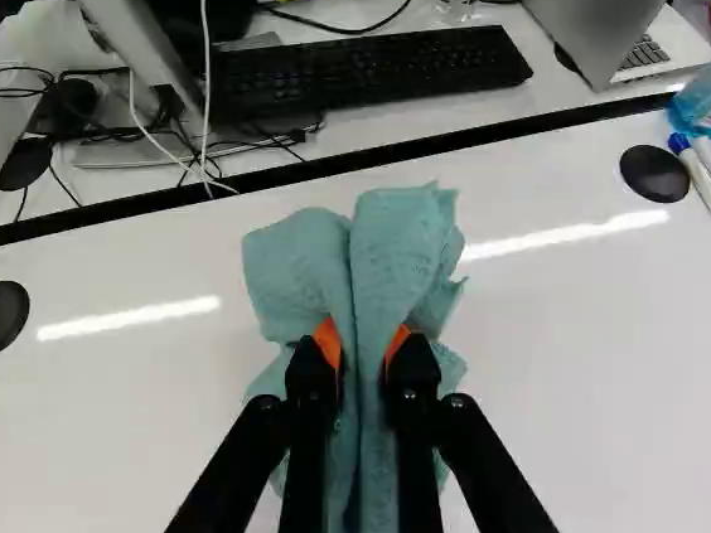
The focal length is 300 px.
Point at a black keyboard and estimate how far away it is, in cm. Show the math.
Position in the image: (313, 77)
Edges: (213, 87), (521, 55)
Span in the image = sqrt((521 - 213)**2 + (87 - 55)**2) = 310 px
True span ~ 42.9 cm
Distance = focal length * true span / span in the image = 300 * 42.9 / 310 = 41.5 cm
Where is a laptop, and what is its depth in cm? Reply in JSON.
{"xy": [604, 10], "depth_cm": 36.6}
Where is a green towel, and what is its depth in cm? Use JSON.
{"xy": [373, 272], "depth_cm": 12.8}
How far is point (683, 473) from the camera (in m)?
0.272
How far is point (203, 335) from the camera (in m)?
0.320
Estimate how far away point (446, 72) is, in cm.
40.9
